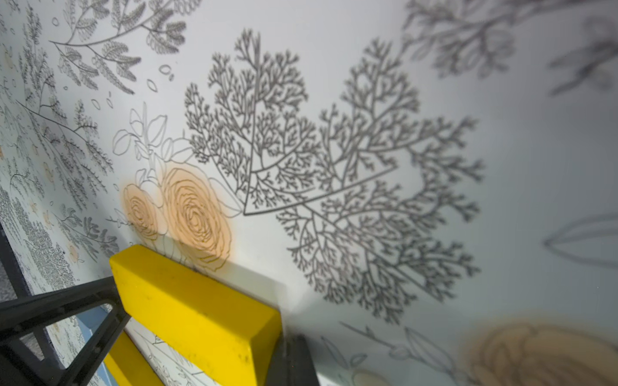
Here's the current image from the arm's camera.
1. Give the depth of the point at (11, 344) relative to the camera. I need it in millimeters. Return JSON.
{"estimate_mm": 120}
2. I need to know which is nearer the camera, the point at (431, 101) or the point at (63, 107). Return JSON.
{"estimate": "point at (431, 101)"}
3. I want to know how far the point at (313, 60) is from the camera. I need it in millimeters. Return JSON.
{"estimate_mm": 62}
